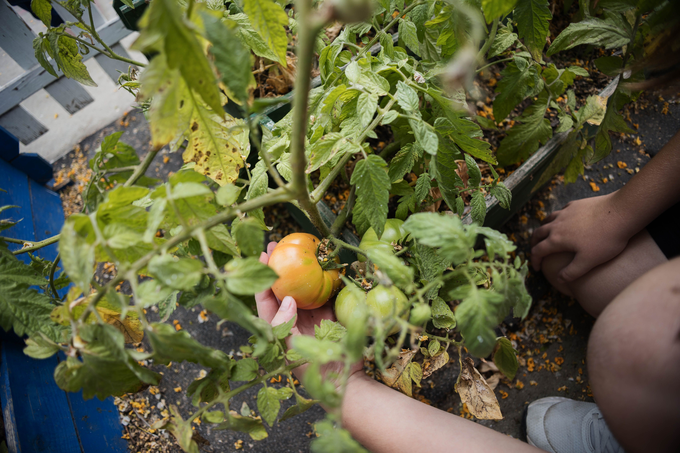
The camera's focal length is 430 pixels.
Q1. Check whether the ripening orange tomato located at (302, 272) measures more than 5 centimeters from side to side. Answer yes or no.
A1. Yes.

